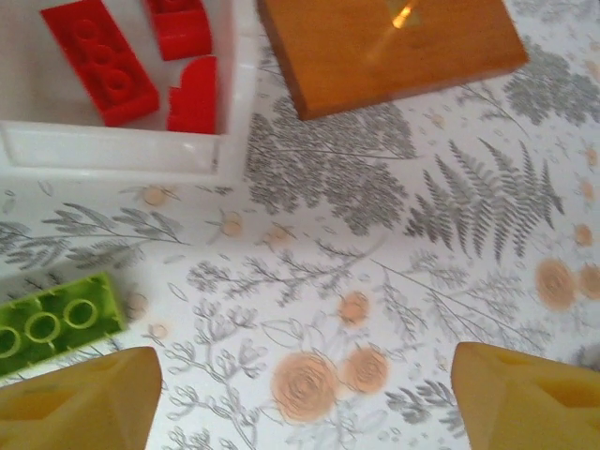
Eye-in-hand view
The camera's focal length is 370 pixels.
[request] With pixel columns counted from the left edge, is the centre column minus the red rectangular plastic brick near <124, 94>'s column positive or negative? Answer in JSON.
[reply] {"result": "positive"}
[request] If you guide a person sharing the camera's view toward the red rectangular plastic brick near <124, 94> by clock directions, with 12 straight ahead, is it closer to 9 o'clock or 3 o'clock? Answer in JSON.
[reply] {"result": "9 o'clock"}
